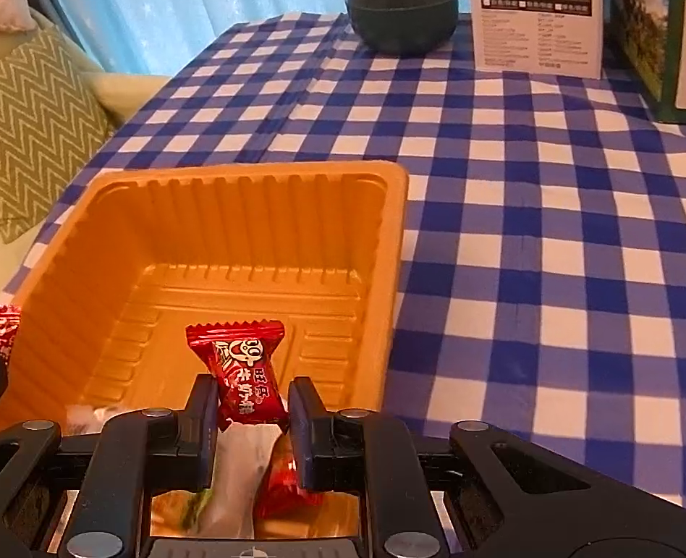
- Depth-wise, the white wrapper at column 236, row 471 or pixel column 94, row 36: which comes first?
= white wrapper at column 236, row 471
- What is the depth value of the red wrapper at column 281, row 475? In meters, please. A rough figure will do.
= 0.24
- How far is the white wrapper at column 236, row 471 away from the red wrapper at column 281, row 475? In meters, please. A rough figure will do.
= 0.02
